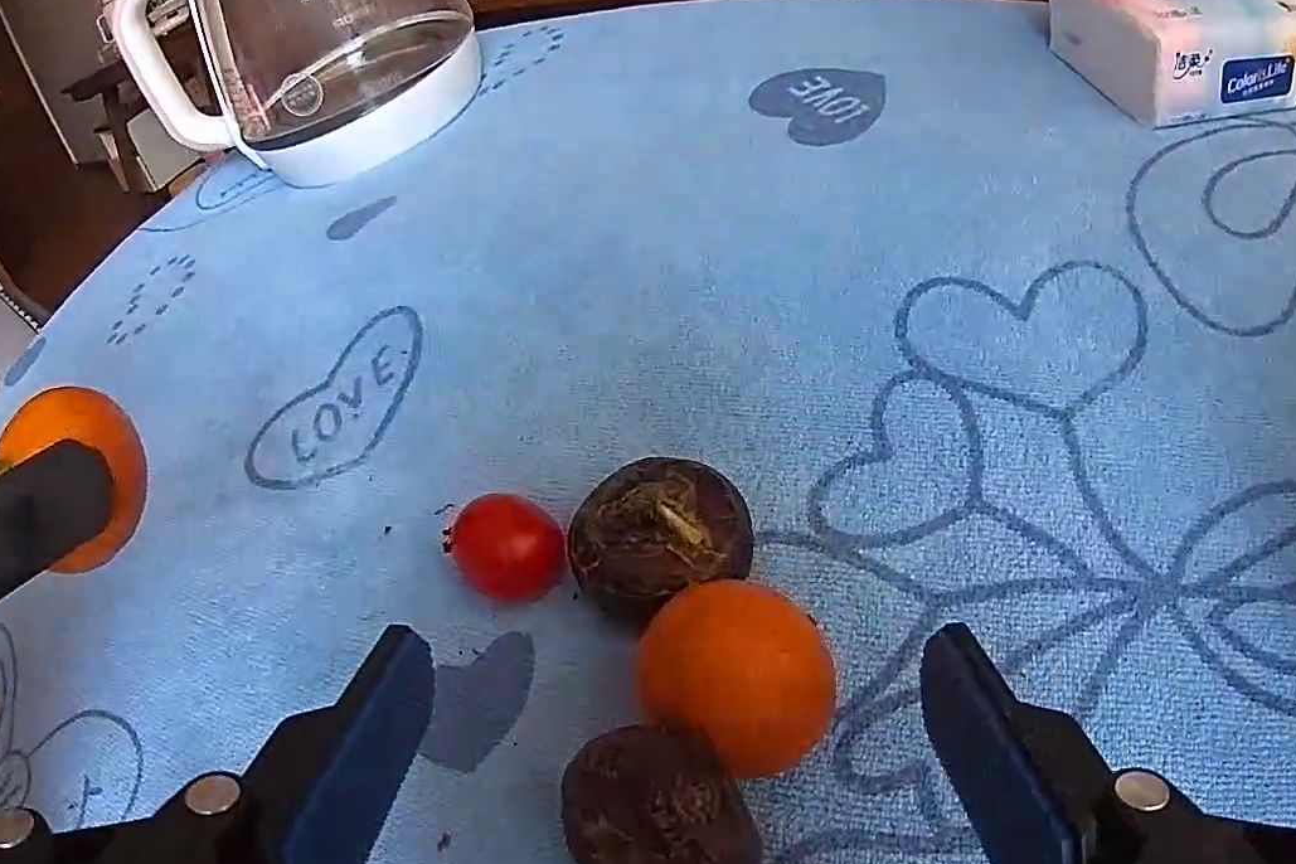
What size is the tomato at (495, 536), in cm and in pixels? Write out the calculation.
Actual span ≈ 2.7 cm
Edge pixels: (466, 507), (548, 589)
Span in the image = sqrt((548 - 466)^2 + (589 - 507)^2) = 116 px
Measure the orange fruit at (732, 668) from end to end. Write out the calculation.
Actual span ≈ 3.7 cm
Edge pixels: (654, 617), (825, 729)
Span in the image = sqrt((825 - 654)^2 + (729 - 617)^2) = 204 px
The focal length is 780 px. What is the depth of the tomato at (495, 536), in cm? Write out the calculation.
Distance from the camera = focal length * actual span / span in the image = 780 * 2.7 / 116 = 18.2 cm
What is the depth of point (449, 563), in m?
0.198
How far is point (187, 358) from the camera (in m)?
0.295
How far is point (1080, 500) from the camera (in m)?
0.166
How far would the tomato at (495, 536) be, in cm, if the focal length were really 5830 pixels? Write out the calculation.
Distance from the camera = focal length * actual span / span in the image = 5830 * 2.7 / 116 = 135.7 cm
